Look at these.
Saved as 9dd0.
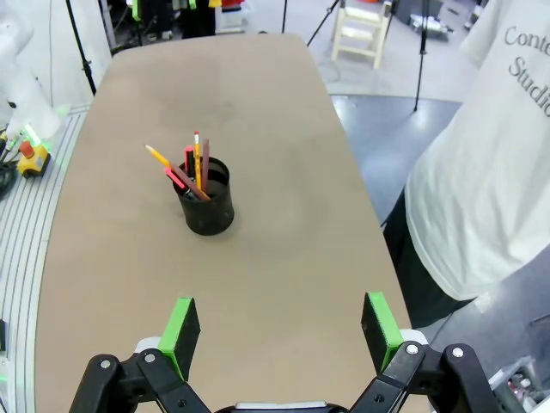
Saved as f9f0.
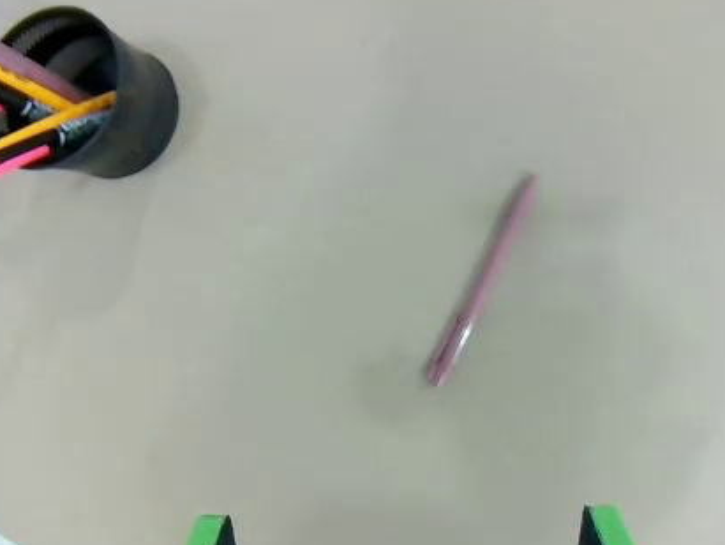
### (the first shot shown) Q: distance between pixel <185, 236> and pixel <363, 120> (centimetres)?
Best guess: 189.4 centimetres.

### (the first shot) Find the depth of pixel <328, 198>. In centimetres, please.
Maybe 54.4 centimetres.

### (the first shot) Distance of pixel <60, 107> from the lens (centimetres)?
Maybe 86.4 centimetres.

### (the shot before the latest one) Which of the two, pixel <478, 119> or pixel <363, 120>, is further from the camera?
Pixel <363, 120> is further away.

